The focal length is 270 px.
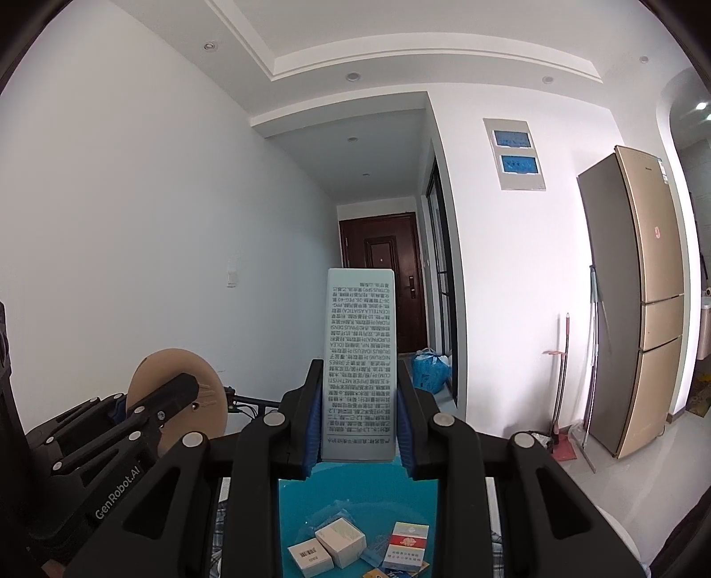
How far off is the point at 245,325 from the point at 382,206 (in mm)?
3269

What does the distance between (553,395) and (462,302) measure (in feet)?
2.999

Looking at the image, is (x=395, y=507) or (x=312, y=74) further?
(x=312, y=74)

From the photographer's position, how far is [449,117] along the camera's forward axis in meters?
1.364

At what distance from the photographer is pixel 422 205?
10.641 feet

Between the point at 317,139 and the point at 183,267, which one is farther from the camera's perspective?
the point at 317,139

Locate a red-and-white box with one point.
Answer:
(407, 547)

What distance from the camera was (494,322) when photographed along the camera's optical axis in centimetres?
140.1

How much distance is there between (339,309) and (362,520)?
0.473m

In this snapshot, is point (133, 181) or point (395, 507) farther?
point (133, 181)

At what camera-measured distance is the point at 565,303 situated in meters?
1.299

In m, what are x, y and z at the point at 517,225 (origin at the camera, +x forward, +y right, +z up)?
(1.337, 0.945, 0.413)

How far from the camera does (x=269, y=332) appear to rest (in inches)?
71.83

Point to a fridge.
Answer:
(640,303)

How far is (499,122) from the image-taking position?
1291 millimetres

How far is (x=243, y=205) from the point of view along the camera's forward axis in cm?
156.4

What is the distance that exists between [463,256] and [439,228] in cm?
135.1

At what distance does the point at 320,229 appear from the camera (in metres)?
3.259

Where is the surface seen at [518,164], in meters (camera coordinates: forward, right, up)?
(1.295, 0.999, 0.807)
